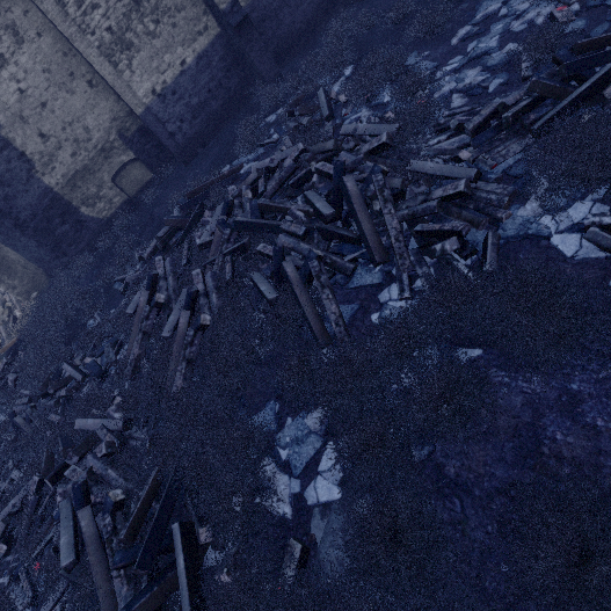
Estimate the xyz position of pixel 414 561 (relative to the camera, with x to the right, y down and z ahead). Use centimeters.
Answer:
(98, 233, 333)

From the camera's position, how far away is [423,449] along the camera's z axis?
4049mm

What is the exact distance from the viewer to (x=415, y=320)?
486cm

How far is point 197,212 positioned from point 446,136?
631cm

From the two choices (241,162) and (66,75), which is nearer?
(241,162)

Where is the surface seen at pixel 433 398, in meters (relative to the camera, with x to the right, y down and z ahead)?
(1.40, 1.04, 4.17)

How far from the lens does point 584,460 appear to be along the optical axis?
3.39 meters

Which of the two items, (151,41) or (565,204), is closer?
(565,204)

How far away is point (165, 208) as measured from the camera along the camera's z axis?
1322 centimetres

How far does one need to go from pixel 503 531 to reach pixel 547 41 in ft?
23.9

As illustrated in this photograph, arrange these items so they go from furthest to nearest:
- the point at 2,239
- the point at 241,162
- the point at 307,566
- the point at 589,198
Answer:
the point at 2,239, the point at 241,162, the point at 589,198, the point at 307,566

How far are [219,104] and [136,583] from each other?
1466 centimetres

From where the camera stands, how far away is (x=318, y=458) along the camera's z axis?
469 centimetres

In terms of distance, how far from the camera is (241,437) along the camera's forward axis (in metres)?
5.20

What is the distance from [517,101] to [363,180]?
8.21 feet

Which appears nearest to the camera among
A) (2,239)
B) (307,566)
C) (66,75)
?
(307,566)

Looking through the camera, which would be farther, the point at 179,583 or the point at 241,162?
the point at 241,162

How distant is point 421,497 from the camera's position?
140 inches

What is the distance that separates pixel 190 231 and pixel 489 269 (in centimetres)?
762

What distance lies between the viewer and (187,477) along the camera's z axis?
5.19m

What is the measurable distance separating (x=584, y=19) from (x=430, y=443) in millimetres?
7408

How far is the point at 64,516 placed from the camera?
5949 millimetres

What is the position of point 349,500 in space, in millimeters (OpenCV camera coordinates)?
(489, 2221, 4151)
